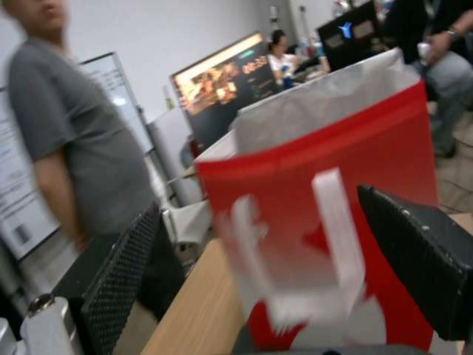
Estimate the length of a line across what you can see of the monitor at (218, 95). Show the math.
True size ≈ 56.5 cm
Opposite edges: (185, 113), (270, 69)
Size in the image = √((270 − 185)² + (113 − 69)²) = 96 px
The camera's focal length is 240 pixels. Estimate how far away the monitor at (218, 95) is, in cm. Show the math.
Distance from the camera = focal length × true size / size in the image = 240 × 56.5 / 96 = 141.2 cm
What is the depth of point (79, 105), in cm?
81.0
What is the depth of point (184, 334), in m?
0.53
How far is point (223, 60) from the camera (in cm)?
138.0
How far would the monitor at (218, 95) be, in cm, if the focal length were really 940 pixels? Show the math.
Distance from the camera = focal length × true size / size in the image = 940 × 56.5 / 96 = 553.2 cm
